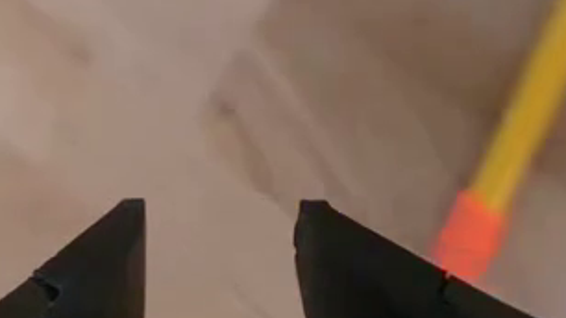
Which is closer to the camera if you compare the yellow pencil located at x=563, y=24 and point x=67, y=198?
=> the yellow pencil located at x=563, y=24
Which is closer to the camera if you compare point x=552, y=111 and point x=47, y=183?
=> point x=552, y=111
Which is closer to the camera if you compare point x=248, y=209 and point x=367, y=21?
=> point x=367, y=21
